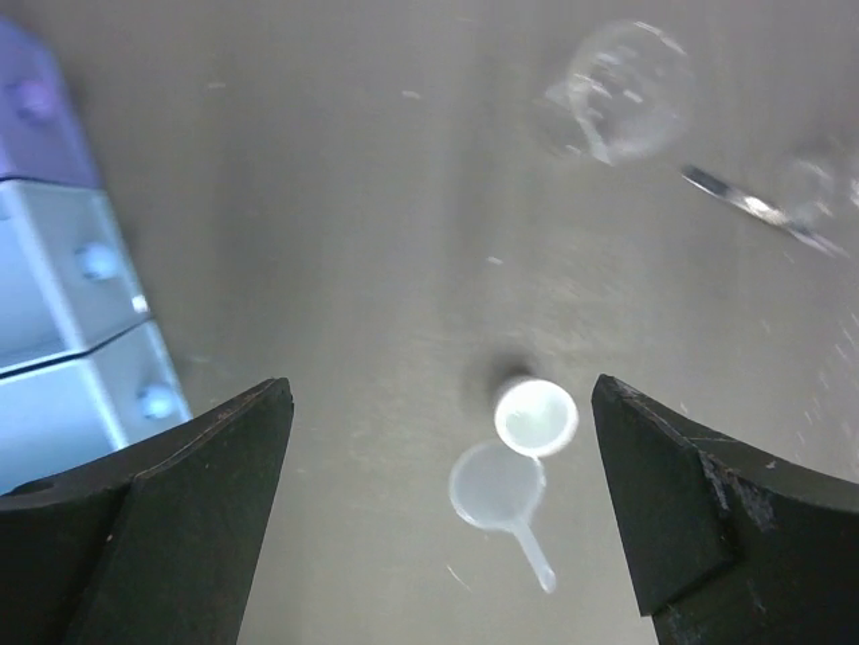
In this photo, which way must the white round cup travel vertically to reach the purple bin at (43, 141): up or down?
up
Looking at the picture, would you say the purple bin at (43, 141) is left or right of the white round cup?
left
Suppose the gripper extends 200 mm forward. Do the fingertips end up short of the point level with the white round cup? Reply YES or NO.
NO
